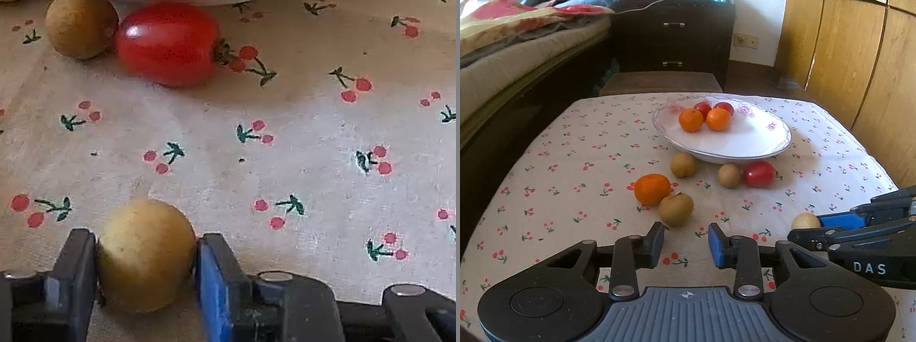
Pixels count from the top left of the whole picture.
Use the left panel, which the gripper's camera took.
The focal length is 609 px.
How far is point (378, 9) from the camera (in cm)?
23.0
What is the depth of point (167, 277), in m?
0.13
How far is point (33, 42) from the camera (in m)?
0.23
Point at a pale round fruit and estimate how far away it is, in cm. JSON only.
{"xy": [146, 257], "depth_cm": 13.3}
